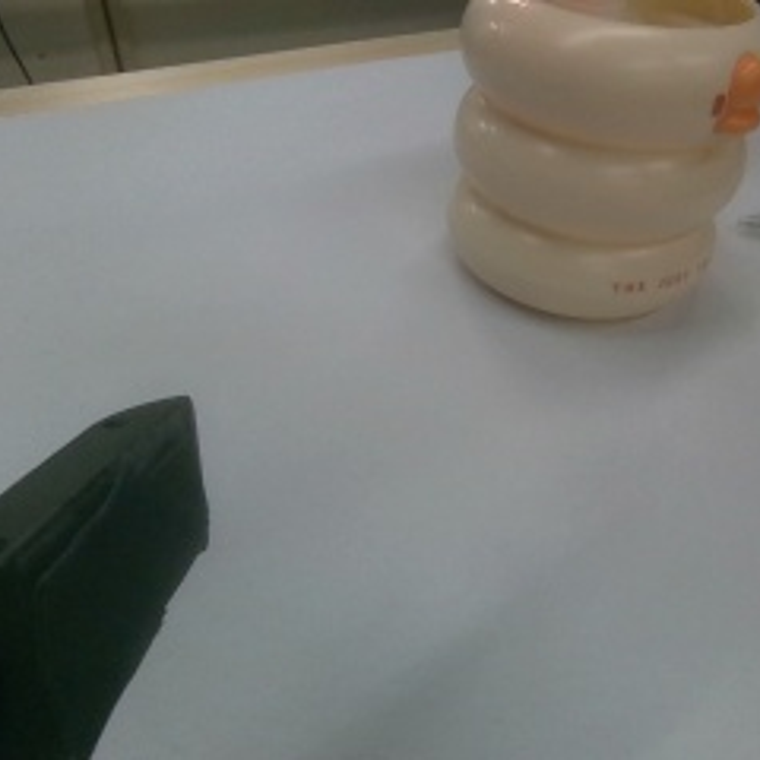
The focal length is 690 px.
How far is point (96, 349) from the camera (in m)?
0.222
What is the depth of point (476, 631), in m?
0.162
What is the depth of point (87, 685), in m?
0.063
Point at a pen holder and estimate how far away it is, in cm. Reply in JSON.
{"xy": [615, 99], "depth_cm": 19.3}
